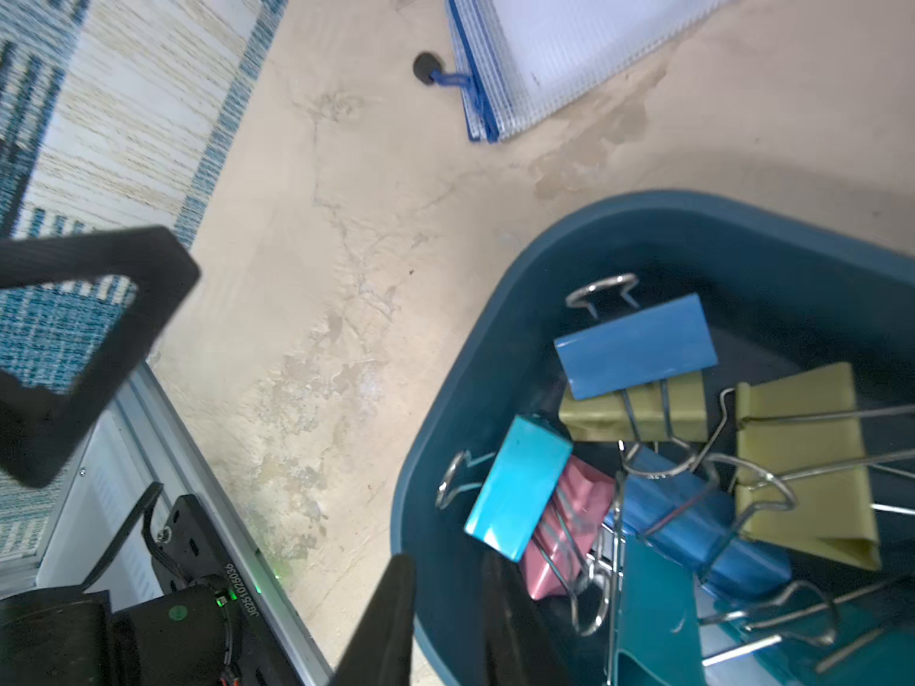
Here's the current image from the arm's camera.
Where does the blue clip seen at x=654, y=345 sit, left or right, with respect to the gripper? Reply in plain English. Right, no doubt.
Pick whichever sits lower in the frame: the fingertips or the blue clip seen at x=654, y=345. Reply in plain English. In the frame, the fingertips appear lower than the blue clip seen at x=654, y=345.
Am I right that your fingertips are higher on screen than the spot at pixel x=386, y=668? Yes.
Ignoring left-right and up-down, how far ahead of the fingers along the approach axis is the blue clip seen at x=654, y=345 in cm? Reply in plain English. Roughly 6.8cm.
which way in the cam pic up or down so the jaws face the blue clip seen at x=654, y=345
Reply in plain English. I'd say up.
